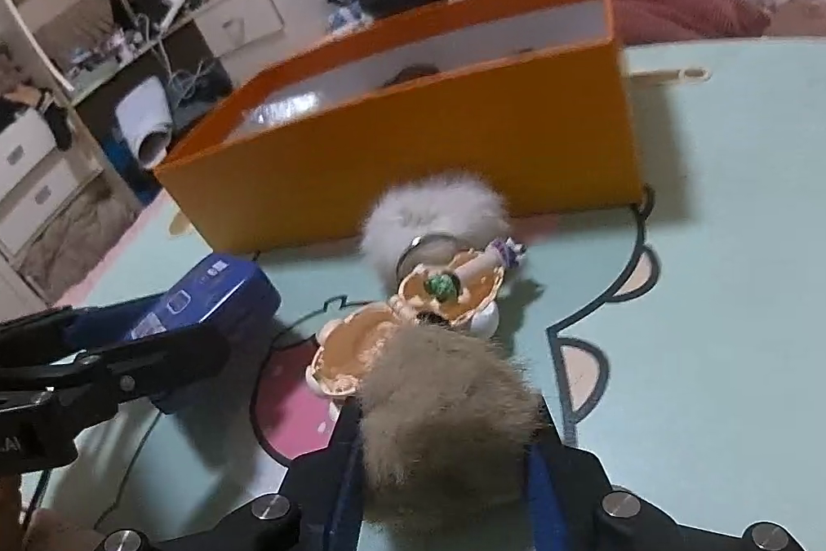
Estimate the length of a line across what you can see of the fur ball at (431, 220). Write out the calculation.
True size ≈ 5.3 cm
Opposite edges: (362, 255), (493, 190)
Size in the image = √((493 − 362)² + (255 − 190)²) = 146 px
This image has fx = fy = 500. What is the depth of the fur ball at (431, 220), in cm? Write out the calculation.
Depth = focal length × true size ÷ size in the image = 500 × 5.3 ÷ 146 = 18.2 cm
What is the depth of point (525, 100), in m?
0.158
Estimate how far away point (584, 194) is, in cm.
18.1
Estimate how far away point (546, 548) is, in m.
0.076
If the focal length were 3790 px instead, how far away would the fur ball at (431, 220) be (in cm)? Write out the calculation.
Depth = focal length × true size ÷ size in the image = 3790 × 5.3 ÷ 146 = 137.6 cm
